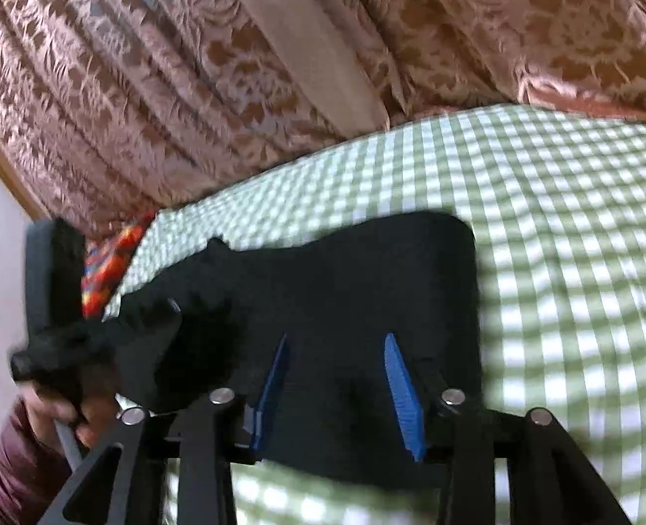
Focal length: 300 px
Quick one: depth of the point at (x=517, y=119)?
310 mm.
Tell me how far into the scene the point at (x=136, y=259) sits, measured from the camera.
663 mm.
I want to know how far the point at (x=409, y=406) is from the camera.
77 mm.
